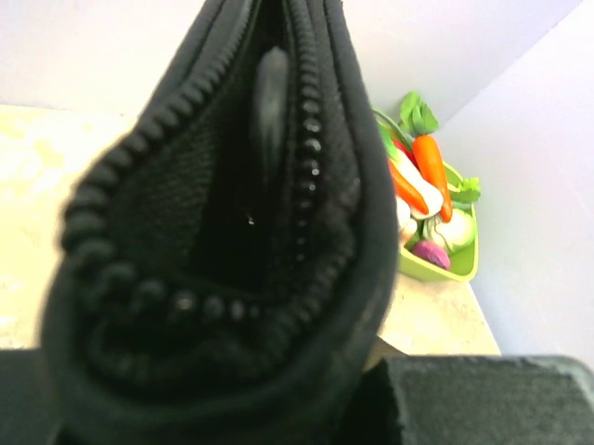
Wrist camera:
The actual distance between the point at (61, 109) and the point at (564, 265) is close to 85.8 cm.
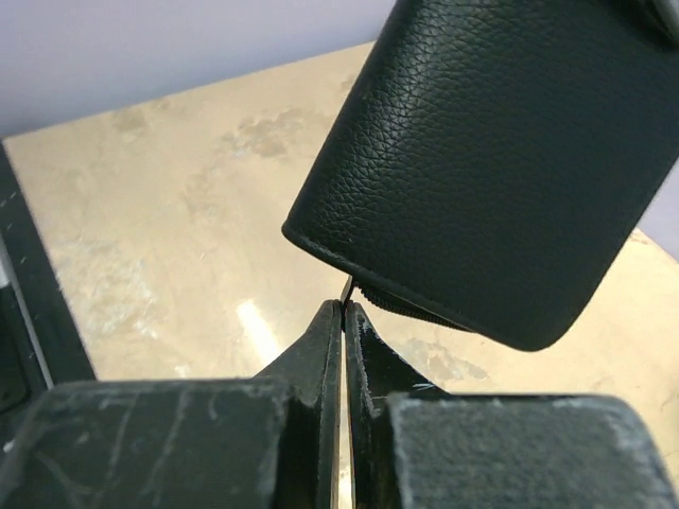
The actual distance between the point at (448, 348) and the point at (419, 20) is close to 40.6 cm.
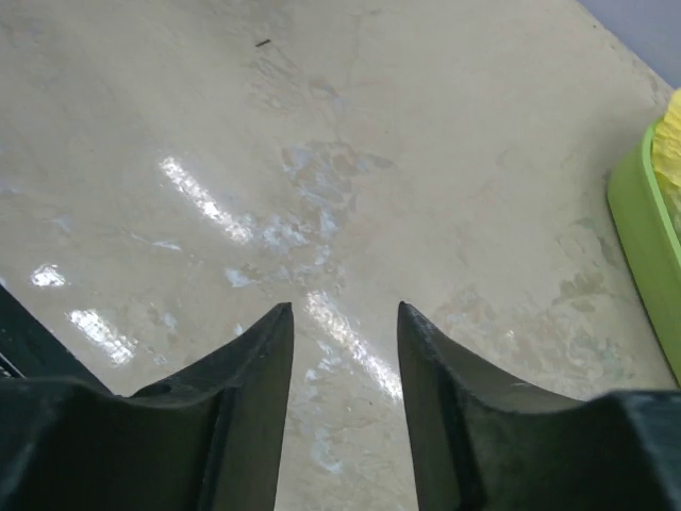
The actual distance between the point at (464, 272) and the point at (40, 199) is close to 40.6 cm.
